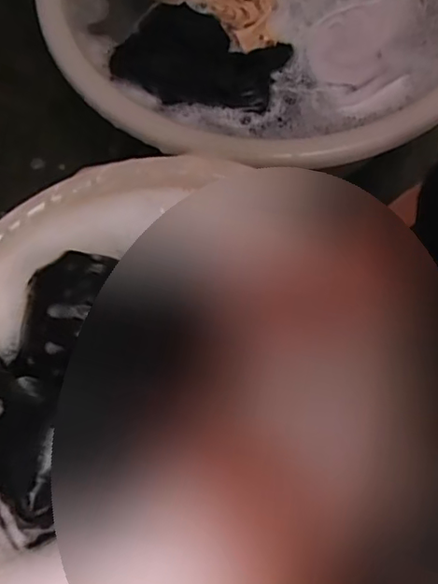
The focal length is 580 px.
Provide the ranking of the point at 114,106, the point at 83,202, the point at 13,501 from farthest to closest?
the point at 114,106 → the point at 83,202 → the point at 13,501

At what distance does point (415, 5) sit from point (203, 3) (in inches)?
9.01

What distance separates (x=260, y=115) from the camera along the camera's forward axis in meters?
0.538

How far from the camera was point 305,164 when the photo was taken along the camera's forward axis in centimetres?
51.5

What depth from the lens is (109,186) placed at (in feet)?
1.568

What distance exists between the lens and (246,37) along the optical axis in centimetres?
56.0

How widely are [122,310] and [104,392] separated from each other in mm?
55

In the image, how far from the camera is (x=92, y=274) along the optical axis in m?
0.416

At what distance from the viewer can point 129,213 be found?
48.0cm

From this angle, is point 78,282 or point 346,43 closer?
point 78,282

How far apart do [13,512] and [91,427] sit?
66 mm

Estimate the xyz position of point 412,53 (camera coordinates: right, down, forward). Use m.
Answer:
(0.199, -0.245, 0.560)

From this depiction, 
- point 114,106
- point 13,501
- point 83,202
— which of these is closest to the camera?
point 13,501

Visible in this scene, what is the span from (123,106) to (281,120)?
0.148m

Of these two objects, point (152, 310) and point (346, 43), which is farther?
point (346, 43)

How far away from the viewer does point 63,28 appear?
1.852ft

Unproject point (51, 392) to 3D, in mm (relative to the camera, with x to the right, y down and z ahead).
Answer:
(-108, 64, 401)

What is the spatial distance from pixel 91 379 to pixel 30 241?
5.04 inches

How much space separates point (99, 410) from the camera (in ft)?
1.320

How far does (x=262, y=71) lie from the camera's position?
549 millimetres

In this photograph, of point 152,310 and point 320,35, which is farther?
point 320,35

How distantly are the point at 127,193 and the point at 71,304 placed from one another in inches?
4.61

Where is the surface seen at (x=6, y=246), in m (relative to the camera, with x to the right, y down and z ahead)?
(-0.162, -0.036, 0.459)
